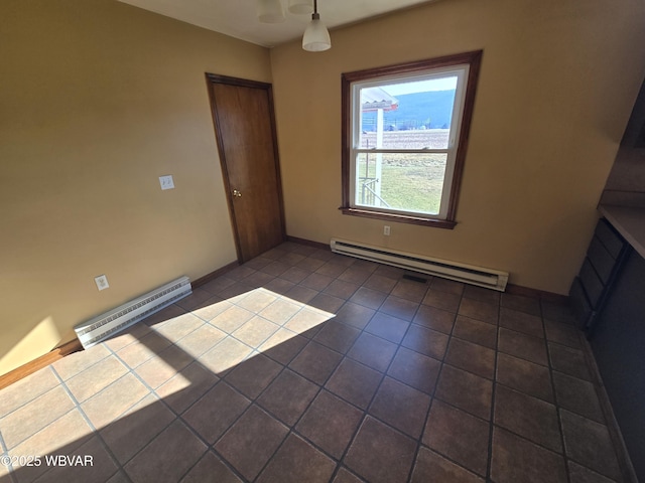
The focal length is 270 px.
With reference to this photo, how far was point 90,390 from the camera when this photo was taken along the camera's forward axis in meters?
1.71

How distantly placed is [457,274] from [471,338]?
0.80 metres

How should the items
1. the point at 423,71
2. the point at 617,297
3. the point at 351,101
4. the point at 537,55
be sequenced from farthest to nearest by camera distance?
the point at 351,101 > the point at 423,71 > the point at 537,55 > the point at 617,297

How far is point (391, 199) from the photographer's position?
9.62ft

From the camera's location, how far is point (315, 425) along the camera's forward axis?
4.75 ft

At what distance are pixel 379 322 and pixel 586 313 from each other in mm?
1429

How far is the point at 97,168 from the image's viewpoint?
1.98 metres

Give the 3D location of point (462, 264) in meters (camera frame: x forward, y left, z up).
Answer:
(2.64, -1.37, -0.22)

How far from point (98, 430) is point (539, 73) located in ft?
11.9

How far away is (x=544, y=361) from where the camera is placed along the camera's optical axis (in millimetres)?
1768

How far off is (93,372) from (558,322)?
345 cm

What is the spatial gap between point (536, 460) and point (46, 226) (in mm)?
3119

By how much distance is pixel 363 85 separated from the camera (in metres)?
2.67

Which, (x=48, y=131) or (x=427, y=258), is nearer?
(x=48, y=131)

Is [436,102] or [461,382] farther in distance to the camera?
[436,102]

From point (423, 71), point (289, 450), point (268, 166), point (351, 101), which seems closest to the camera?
point (289, 450)

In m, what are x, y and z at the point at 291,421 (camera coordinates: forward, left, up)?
(1.47, 0.17, -0.99)

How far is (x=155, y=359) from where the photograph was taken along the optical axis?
192cm

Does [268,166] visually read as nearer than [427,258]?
No

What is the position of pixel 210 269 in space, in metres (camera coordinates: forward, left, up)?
(2.96, 1.24, -0.31)

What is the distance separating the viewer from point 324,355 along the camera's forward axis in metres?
1.90

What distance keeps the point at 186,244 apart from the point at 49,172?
1128 mm

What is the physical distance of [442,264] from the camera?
272cm
